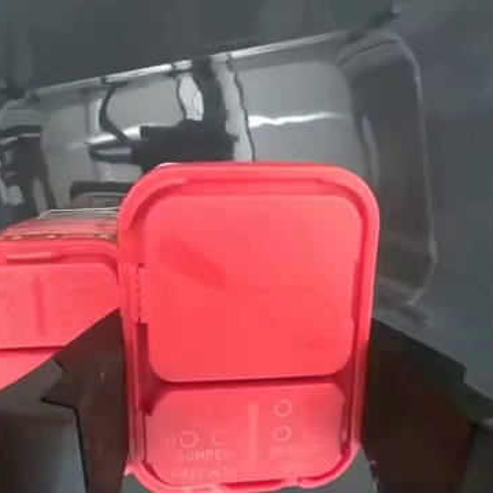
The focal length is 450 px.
Q1. What left/right and up/down correction puts the pink spice pack at (244,322) dead ahead of the jaws? Report lengths in millimeters. Use a full sentence.
A1. To point right at the pink spice pack at (244,322), I need to shift 4 millimeters to the left and 16 millimeters up.

